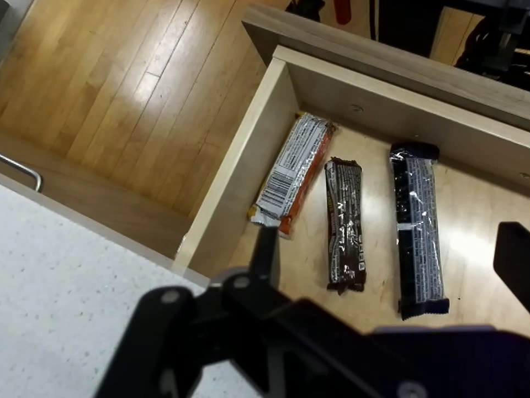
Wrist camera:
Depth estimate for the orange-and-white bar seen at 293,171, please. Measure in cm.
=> 38.7cm.
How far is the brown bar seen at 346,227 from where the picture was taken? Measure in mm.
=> 369mm.
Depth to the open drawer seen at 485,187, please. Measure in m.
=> 0.386m.
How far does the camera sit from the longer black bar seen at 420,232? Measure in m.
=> 0.367m.
